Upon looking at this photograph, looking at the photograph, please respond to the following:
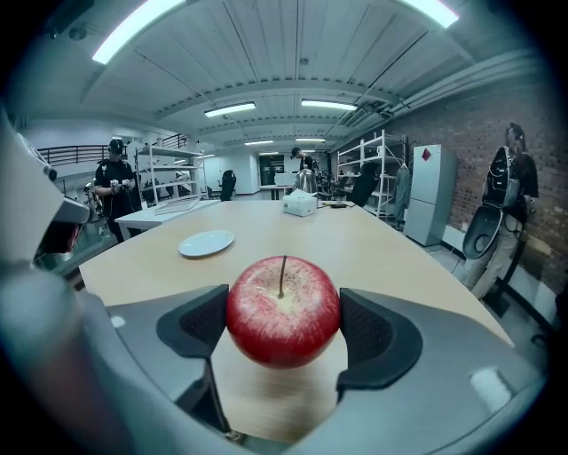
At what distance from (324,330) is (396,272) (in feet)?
0.813

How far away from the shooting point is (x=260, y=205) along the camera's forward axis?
2.677 feet

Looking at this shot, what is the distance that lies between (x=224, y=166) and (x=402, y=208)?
18.464 feet

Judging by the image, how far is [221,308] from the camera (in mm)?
74

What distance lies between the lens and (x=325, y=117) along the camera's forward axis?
11.282 feet

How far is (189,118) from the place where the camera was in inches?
104.70

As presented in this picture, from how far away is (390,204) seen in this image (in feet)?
8.264

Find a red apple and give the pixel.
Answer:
(282, 311)

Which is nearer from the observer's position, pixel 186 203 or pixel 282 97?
pixel 186 203

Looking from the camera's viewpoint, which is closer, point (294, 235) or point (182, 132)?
point (294, 235)

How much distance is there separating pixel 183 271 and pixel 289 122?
15.105 feet

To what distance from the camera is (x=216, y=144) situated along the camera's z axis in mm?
4519

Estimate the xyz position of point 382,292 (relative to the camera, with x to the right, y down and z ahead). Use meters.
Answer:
(0.156, 0.112, 0.169)

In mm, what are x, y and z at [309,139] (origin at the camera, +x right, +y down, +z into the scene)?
(941, -3101, 4554)

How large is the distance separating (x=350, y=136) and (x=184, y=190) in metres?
6.504

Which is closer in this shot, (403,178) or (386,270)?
(386,270)

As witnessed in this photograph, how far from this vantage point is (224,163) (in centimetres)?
475.3

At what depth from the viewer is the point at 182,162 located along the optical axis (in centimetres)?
451.1
